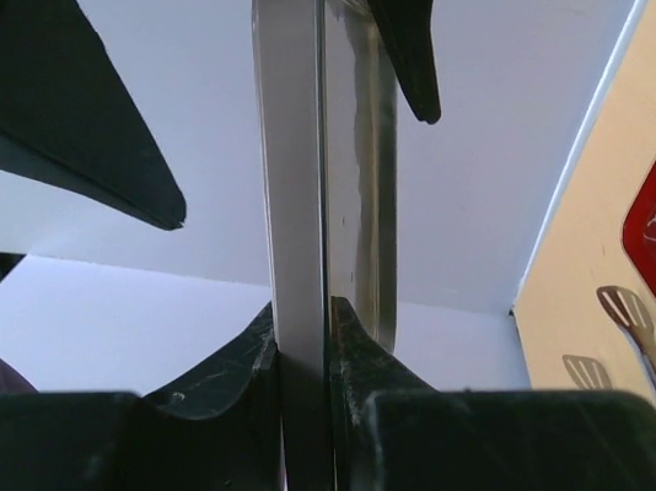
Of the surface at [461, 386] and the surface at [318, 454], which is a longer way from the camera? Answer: the surface at [461, 386]
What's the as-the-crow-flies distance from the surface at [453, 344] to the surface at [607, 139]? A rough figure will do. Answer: 412 mm
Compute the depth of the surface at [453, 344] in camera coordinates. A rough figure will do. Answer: 833 mm
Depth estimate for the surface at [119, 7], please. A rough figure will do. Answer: 625 mm
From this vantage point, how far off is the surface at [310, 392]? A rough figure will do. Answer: 100 mm
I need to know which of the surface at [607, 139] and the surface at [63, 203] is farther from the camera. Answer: the surface at [63, 203]
